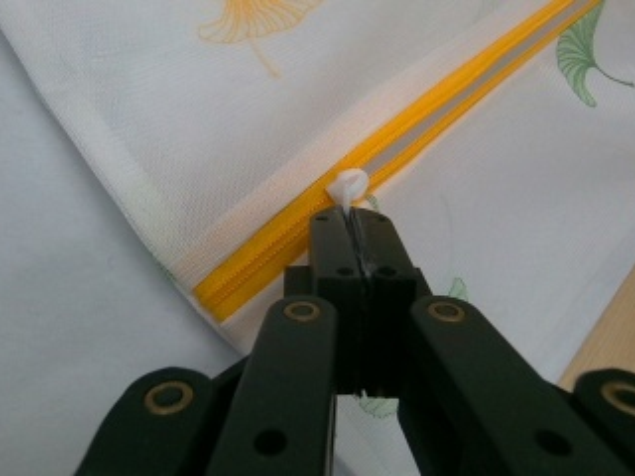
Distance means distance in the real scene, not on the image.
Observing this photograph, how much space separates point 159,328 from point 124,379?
17 mm

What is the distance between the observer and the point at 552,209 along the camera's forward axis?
187mm

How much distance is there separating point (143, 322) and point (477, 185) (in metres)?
0.130

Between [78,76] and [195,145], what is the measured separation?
0.039m

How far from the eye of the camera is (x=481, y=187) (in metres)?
0.171

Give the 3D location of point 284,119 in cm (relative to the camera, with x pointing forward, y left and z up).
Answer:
(13.0, 1.0, 3.6)

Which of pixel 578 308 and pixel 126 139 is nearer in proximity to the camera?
pixel 126 139

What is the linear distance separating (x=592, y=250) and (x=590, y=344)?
0.138 ft

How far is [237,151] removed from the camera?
12.0 centimetres

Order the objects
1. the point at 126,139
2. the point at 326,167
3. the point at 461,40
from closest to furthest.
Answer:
the point at 126,139, the point at 326,167, the point at 461,40

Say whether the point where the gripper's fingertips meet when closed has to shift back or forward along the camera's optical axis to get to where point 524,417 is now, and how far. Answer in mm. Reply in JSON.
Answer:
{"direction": "back", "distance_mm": 61}

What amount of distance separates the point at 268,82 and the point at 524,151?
0.116 meters

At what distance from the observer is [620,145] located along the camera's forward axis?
0.210 m

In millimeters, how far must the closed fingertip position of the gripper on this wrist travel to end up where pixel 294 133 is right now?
41

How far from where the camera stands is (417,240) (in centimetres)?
15.4

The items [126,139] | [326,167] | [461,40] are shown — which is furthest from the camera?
[461,40]

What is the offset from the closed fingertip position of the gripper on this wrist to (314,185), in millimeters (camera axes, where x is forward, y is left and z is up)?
(19, 7, 18)

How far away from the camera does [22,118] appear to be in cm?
11.4

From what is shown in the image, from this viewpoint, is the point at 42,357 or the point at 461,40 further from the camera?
the point at 461,40

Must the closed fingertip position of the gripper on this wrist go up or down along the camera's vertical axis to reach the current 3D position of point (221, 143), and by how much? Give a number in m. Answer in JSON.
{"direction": "up", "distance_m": 0.028}

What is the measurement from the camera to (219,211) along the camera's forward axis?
0.370 feet

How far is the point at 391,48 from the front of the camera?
0.525 ft

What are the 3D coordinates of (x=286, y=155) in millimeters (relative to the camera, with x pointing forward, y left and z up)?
(129, 9, 25)

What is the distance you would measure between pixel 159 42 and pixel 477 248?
13.1cm

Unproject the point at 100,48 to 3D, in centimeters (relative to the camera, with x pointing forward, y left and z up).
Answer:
(11.9, 6.2, 5.4)

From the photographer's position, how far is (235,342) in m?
0.109

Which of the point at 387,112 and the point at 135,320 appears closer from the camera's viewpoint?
the point at 135,320
